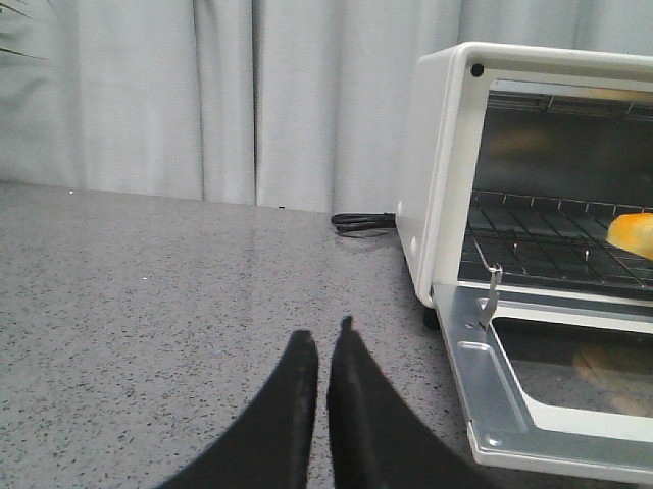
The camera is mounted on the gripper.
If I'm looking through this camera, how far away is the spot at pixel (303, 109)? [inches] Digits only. 25.3
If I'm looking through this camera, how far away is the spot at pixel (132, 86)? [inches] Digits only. 25.6
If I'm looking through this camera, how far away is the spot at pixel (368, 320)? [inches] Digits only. 15.2
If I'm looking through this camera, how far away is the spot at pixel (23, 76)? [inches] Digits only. 25.8
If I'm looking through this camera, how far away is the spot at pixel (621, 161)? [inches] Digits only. 19.1
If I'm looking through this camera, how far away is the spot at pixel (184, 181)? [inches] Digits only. 26.7
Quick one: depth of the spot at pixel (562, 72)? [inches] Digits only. 12.0
